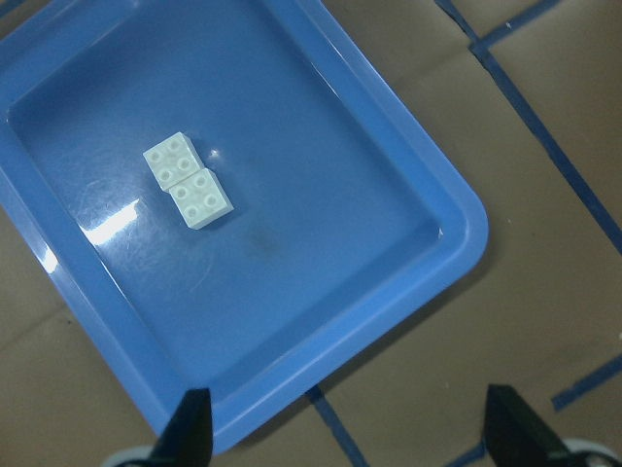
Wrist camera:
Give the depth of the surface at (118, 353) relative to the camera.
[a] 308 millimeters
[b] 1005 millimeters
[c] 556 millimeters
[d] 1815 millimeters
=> [a] 308 millimeters
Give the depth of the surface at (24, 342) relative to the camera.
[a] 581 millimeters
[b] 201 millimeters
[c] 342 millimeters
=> [c] 342 millimeters
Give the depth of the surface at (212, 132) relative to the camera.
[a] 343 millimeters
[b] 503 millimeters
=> [a] 343 millimeters
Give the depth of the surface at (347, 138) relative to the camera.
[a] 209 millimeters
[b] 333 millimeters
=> [b] 333 millimeters
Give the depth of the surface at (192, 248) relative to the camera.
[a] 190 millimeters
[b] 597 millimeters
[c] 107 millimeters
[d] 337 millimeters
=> [d] 337 millimeters
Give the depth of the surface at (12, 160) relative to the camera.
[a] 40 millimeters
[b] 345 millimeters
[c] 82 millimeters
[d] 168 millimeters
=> [b] 345 millimeters
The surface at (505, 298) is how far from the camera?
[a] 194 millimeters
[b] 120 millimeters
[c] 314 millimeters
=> [c] 314 millimeters
